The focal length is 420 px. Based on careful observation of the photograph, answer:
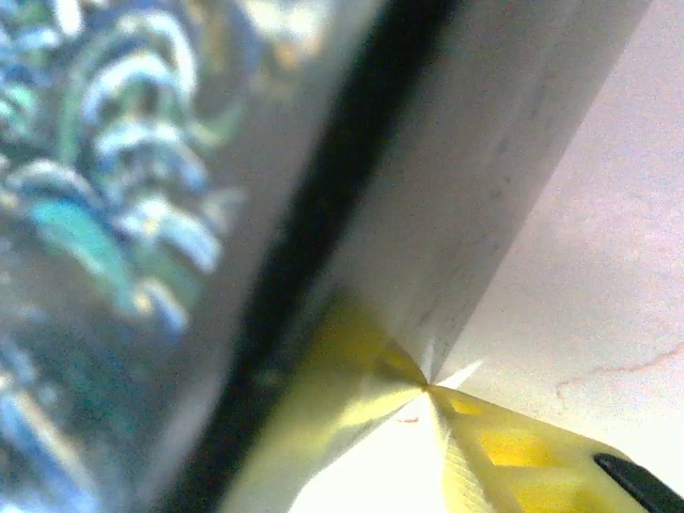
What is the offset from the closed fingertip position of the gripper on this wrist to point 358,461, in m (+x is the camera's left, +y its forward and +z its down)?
(-0.003, 0.008, 0.016)

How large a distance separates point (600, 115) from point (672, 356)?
1.95 inches

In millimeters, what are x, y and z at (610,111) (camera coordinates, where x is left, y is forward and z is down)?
(-56, 86, -30)

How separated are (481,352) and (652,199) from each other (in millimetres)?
46

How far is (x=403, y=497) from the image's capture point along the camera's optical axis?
0.316ft

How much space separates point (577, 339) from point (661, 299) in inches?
0.65

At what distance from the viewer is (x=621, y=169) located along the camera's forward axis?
3.33 inches

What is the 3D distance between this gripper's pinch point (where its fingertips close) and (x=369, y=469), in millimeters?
20

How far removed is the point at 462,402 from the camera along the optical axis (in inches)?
3.25

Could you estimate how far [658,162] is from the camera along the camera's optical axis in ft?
0.27

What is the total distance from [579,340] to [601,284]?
0.01m

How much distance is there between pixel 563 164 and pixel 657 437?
0.06 meters

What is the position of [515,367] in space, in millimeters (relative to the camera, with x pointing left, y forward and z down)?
(-37, 89, 24)

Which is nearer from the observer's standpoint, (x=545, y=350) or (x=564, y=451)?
(x=564, y=451)

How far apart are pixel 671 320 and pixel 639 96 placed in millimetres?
45

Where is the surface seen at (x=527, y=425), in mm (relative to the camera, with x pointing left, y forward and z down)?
(-33, 73, 30)

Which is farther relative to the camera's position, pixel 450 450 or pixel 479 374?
pixel 479 374

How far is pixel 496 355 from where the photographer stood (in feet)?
0.30

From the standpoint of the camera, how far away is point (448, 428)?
0.07 meters

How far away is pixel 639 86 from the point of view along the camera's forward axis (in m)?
0.08

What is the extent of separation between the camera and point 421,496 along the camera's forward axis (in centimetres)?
9.5

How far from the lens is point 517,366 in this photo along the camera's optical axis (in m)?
0.09
